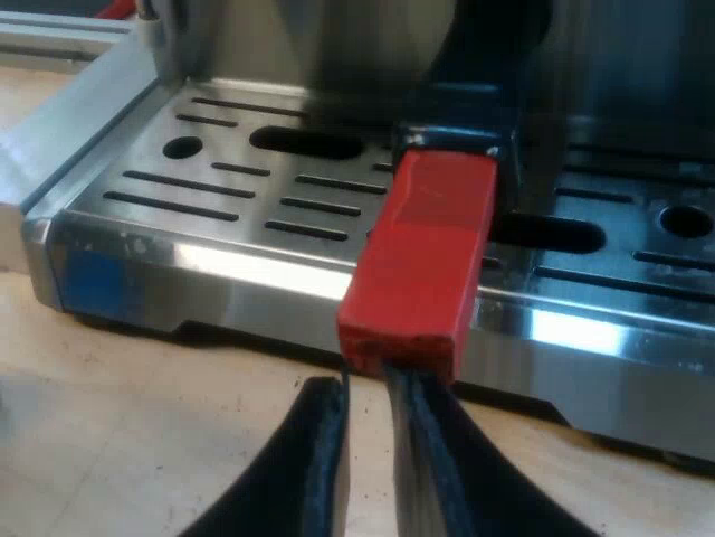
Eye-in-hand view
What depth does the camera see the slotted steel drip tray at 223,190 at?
304 millimetres
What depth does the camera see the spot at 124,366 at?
310 millimetres
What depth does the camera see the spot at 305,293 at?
259 millimetres
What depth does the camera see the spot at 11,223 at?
325 millimetres
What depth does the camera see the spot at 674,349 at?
221 millimetres
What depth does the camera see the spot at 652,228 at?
258 millimetres
